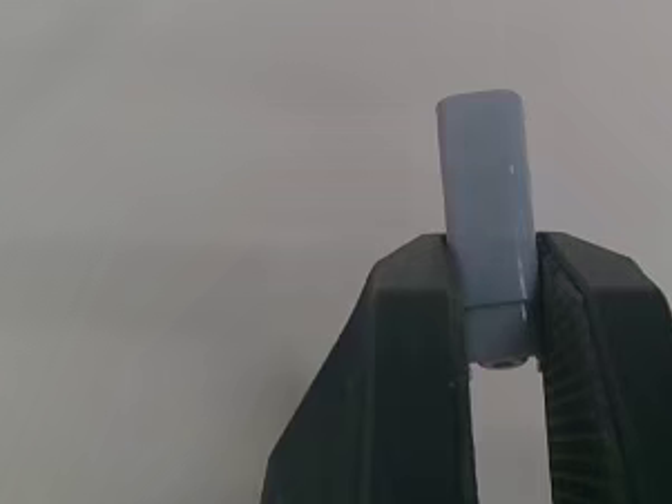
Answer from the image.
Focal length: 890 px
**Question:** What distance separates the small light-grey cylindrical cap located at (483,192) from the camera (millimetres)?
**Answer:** Roughly 93 millimetres from the viewpoint.

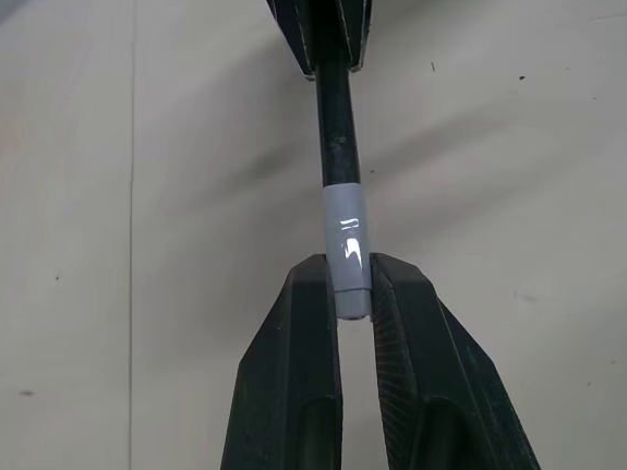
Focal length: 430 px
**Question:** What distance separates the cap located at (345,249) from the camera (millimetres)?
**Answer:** Roughly 96 millimetres from the viewpoint.

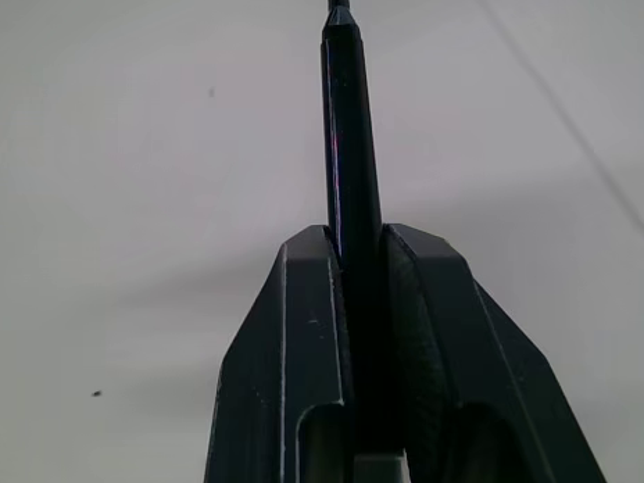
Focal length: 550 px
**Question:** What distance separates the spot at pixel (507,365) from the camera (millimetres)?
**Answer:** Roughly 64 millimetres from the viewpoint.

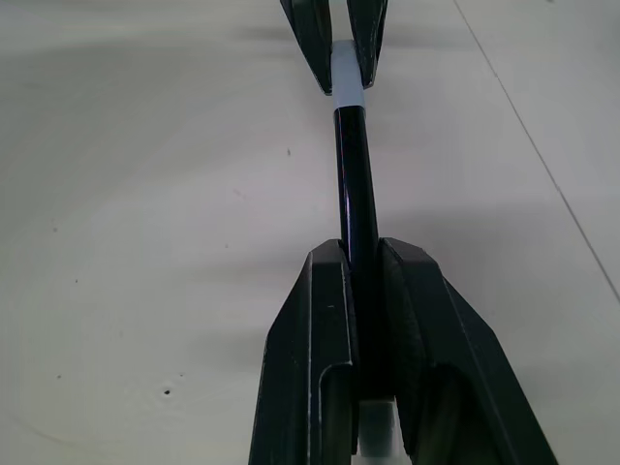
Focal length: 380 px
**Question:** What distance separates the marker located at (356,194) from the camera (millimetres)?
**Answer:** Roughly 96 millimetres from the viewpoint.

